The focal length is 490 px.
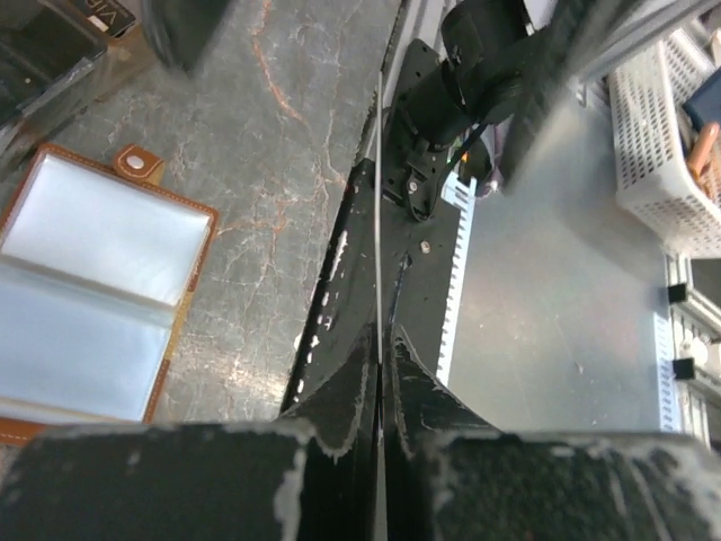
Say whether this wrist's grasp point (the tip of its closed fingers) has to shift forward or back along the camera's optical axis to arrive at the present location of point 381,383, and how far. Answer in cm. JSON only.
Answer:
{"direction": "back", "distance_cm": 5.2}

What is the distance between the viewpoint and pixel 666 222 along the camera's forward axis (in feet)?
2.138

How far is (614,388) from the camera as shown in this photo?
53.3 centimetres

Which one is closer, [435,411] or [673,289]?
[435,411]

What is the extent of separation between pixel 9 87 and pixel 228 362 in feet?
0.666

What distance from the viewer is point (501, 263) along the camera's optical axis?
0.487m

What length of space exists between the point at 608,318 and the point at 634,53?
36.6cm

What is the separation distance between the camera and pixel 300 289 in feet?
1.169

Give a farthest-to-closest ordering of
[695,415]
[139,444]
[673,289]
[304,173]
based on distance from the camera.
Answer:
[673,289] → [695,415] → [304,173] → [139,444]

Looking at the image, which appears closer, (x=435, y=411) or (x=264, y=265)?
(x=435, y=411)

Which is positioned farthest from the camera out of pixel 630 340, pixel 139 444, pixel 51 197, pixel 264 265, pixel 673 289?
pixel 673 289

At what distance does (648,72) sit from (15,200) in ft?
2.519

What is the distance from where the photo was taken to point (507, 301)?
0.474m

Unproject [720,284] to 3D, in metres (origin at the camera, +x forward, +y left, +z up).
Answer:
(2.939, -2.282, -0.089)

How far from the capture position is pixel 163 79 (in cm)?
34.6

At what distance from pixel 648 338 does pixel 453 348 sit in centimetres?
34.8

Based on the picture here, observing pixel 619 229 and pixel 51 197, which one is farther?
pixel 619 229

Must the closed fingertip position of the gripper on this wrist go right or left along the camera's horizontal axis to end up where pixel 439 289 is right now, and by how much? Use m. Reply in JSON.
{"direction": "right", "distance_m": 0.064}

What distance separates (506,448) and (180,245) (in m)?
0.288

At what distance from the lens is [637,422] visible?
1.762 ft

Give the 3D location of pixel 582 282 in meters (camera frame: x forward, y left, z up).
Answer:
(0.560, -0.263, -0.014)

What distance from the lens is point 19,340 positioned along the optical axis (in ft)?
0.811

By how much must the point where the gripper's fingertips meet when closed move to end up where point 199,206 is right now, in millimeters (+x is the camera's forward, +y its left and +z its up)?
(152, 103, 58)

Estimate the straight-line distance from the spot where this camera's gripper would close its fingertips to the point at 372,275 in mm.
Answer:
246

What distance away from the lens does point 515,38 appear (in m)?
0.348

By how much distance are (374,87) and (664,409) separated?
51.2cm

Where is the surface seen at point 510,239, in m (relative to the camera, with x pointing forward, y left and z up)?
(0.506, -0.159, 0.033)
